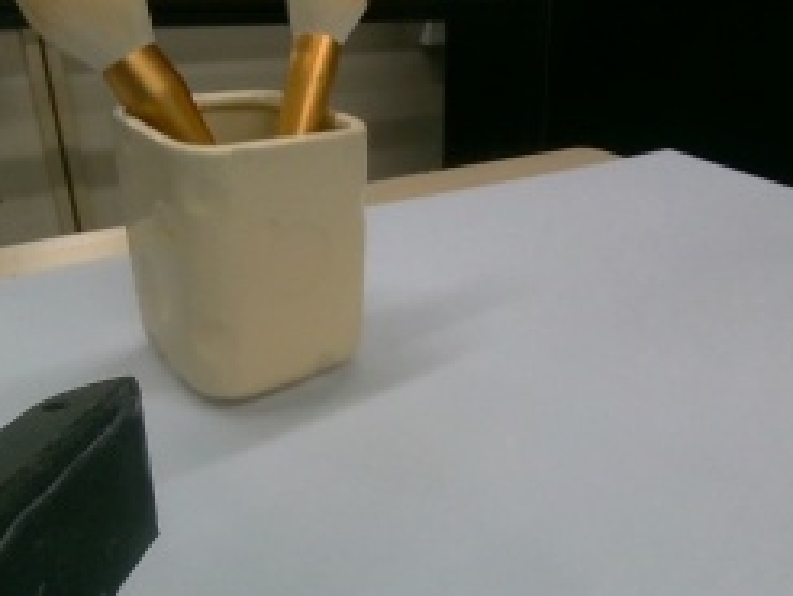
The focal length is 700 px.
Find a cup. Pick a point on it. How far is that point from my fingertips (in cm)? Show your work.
Where the fingertips would meet: at (476, 400), depth ~ 11.4 cm
Cup: at (243, 204), depth ~ 24.6 cm
Ahead = object depth - fingertip depth = 24.6 - 11.4 = 13.2 cm
Right of the fingertips ~ -7.0 cm
Down from the fingertips ~ -6.0 cm
Straight-line distance = sqrt(ahead**2 + right**2 + down**2) = sqrt(13.2**2 + (-7.0)**2 + (-6.0)**2) = 16.1 cm
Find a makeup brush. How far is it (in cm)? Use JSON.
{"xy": [82, 4], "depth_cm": 23.8}
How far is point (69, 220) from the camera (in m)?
1.411
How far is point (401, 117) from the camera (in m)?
1.870
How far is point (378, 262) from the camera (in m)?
0.427
